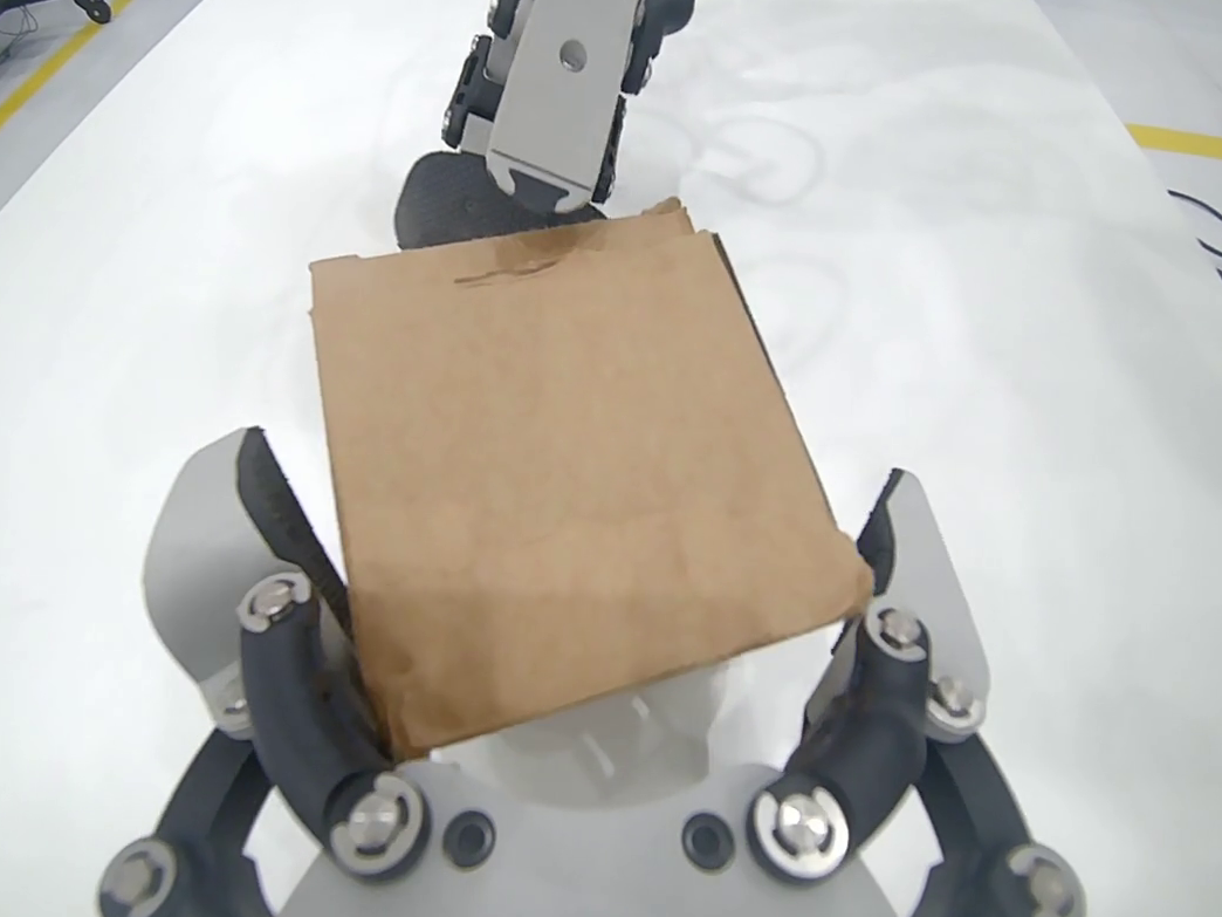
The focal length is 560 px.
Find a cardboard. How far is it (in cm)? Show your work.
Location: (574, 476)
Edges: (339, 519), (776, 379)
Size in pixels = √((776 − 339)² + (519 − 379)²) = 459 px
True size ≈ 8.7 cm
Distance from the camera = focal length × true size / size in pixels = 560 × 8.7 / 459 = 10.6 cm
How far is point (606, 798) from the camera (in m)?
0.140
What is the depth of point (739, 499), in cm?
10.3
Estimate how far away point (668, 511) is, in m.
0.101
